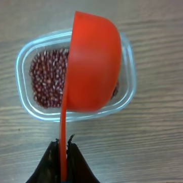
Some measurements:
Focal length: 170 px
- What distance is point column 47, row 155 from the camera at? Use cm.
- Somewhere near 7.3cm.
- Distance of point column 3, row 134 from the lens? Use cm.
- I'd say 28.7cm.
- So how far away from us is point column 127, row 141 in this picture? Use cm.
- Somewhere near 30.6cm.
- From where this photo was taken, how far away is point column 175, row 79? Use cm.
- The depth is 30.4cm.
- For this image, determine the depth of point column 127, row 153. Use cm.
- Looks like 30.8cm.
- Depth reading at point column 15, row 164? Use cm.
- Maybe 29.3cm.
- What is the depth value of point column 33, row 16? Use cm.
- 27.5cm.
